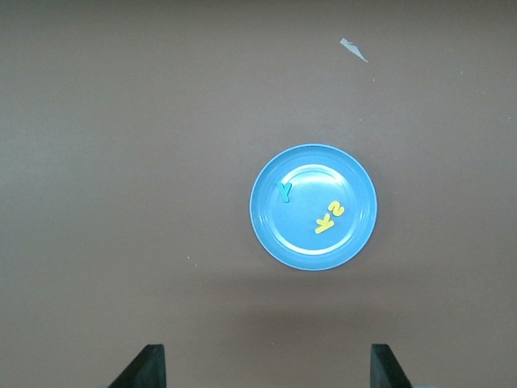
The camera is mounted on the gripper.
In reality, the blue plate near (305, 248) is 20.0 cm wide.
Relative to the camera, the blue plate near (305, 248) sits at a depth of 56.3 cm.
